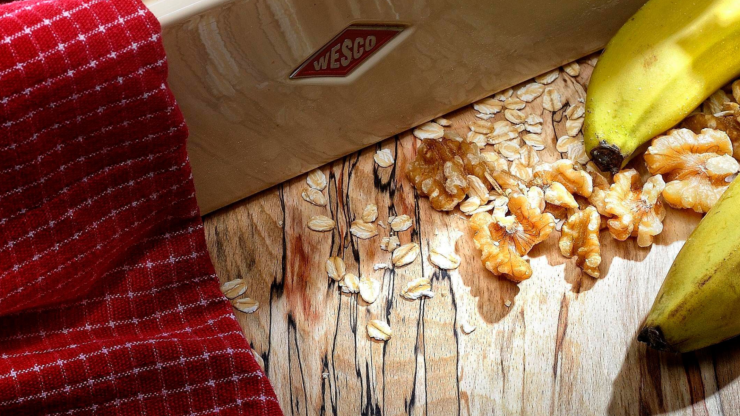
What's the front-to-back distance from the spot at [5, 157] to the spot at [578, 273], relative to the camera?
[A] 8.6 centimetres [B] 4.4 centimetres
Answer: A
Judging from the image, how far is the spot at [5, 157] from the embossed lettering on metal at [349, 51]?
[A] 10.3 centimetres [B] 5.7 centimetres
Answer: A
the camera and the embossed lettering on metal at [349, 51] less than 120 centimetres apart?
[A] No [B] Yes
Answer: B
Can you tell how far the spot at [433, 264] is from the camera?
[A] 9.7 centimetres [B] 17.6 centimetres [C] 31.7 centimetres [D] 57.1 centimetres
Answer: D
